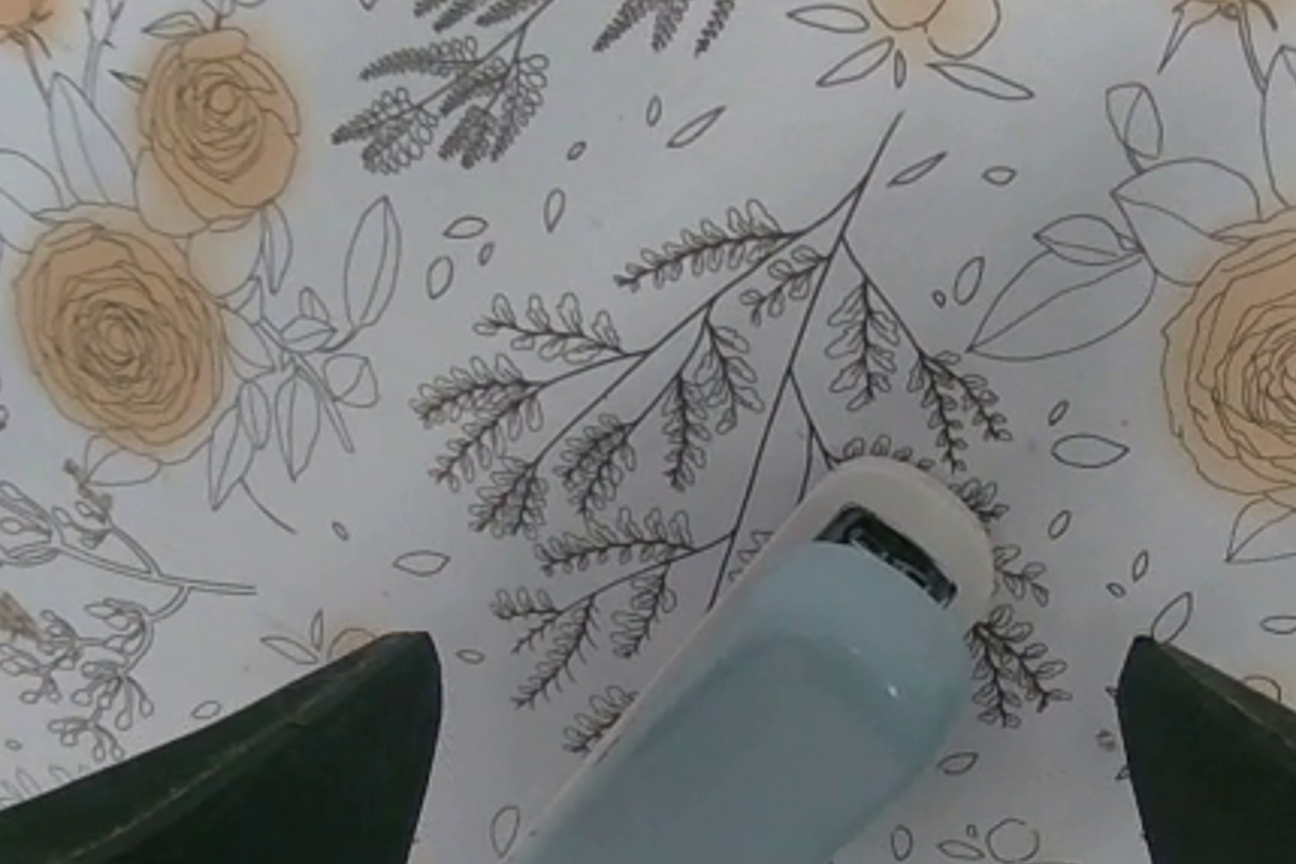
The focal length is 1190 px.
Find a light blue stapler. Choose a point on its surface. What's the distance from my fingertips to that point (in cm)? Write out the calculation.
Where the fingertips would meet: at (781, 665), depth ≈ 14.9 cm
Light blue stapler: at (799, 708), depth ≈ 13.1 cm
Forward = object depth - fingertip depth = 13.1 - 14.9 = -1.8 cm
Right of the fingertips ≈ 0.2 cm
Down from the fingertips ≈ 0.3 cm
Total distance = sqrt(forward^2 + right^2 + down^2) = sqrt((-1.8)^2 + 0.2^2 + 0.3^2) = 1.8 cm
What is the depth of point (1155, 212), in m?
0.151
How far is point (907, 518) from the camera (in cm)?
17.1
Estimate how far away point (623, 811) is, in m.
0.145
